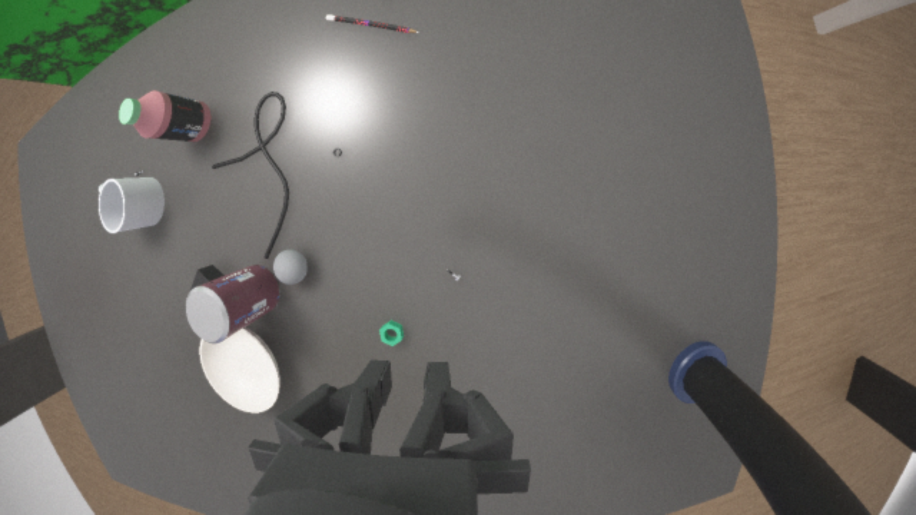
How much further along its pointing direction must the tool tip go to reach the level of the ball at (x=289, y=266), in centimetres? approx. 23.2 centimetres
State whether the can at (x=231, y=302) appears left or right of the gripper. left
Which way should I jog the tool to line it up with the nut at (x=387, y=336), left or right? left
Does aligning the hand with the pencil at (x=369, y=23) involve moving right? no
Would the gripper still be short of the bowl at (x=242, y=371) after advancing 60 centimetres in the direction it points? no
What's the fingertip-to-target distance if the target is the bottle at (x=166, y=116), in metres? approx. 0.427 metres
